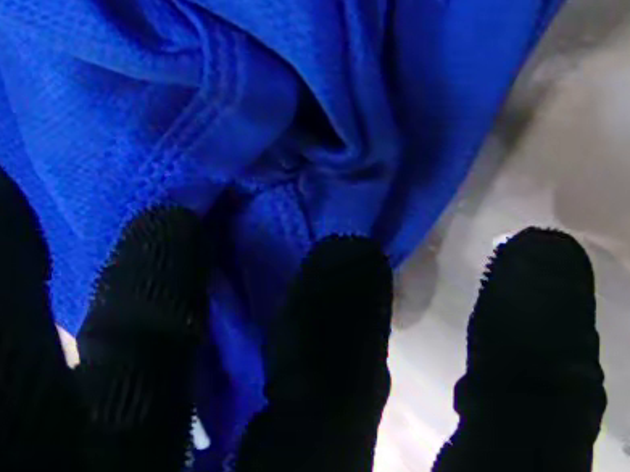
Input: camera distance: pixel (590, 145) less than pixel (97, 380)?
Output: Nope
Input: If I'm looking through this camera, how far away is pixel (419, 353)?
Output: 20.5 cm
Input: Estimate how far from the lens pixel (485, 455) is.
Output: 12.1 cm
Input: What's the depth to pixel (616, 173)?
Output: 13.8 cm
